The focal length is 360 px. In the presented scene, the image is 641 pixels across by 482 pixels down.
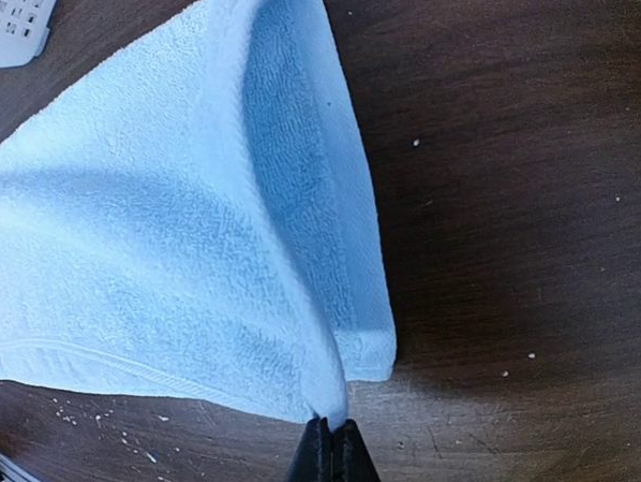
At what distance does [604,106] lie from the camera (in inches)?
3.65

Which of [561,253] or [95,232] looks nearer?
[561,253]

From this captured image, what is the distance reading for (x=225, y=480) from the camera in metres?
0.16

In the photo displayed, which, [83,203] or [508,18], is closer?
[508,18]

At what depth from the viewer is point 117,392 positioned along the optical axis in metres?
0.17

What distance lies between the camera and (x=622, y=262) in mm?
96

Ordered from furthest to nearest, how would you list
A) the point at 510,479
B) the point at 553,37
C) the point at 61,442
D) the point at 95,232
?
the point at 61,442
the point at 95,232
the point at 510,479
the point at 553,37

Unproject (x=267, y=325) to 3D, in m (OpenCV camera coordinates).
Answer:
(-0.020, 0.031, 0.131)

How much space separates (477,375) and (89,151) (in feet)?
0.66

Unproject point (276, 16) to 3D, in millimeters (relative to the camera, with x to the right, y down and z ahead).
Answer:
(-17, -82, 116)

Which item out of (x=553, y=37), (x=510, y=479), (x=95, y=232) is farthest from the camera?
(x=95, y=232)

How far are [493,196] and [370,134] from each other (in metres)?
0.05

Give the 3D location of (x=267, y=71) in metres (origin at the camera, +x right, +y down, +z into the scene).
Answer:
(-0.019, -0.061, 0.120)

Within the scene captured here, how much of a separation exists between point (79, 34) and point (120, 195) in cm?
11.5

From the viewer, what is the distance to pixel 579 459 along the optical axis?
0.346 ft

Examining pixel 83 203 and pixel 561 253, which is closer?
pixel 561 253

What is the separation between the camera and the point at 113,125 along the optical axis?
0.15m

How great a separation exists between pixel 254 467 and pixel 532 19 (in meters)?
0.22

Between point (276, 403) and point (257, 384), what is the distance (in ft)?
0.03

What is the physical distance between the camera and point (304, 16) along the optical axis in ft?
0.39

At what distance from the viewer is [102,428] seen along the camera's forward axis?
0.19 metres

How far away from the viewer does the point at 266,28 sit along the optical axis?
4.57 inches

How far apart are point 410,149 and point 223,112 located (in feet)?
0.22
